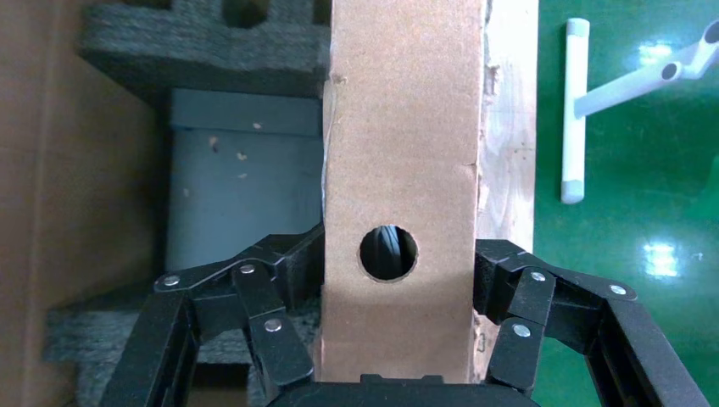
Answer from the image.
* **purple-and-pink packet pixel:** no purple-and-pink packet visible
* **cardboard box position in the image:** column 403, row 127
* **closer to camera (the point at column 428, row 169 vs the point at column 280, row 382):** the point at column 280, row 382
